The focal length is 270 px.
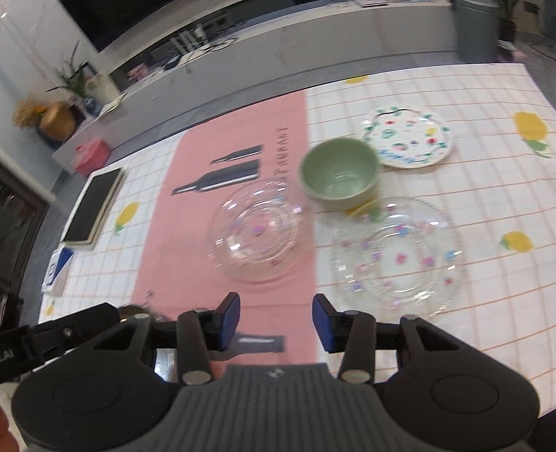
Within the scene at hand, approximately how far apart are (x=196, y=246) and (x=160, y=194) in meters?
0.176

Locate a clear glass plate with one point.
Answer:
(260,234)

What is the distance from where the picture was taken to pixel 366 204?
0.308 m

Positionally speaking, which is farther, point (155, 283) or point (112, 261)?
point (112, 261)

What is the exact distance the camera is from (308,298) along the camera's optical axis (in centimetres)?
29.0

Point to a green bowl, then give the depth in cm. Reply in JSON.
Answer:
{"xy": [339, 172], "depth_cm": 34.5}

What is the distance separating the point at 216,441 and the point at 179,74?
1.687m

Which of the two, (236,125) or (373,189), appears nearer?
(373,189)

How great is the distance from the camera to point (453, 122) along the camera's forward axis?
340mm

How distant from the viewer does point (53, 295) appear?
468mm

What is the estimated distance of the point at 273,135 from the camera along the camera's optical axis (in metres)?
0.457

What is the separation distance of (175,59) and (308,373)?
1.784 metres

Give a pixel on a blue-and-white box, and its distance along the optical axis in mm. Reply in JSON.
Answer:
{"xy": [59, 270], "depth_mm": 475}

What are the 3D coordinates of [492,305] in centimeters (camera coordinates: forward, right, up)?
(20.8, 22.5, -8.1)

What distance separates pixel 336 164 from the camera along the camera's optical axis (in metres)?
0.339

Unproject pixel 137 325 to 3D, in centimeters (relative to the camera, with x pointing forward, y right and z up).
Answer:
(7.9, -4.8, -3.3)

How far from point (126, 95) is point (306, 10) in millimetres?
1270

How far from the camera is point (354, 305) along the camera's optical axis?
0.876 ft

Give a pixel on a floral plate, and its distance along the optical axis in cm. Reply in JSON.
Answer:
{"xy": [408, 136], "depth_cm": 35.0}

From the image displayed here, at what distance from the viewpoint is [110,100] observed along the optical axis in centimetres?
156.6

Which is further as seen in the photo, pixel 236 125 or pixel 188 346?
pixel 236 125
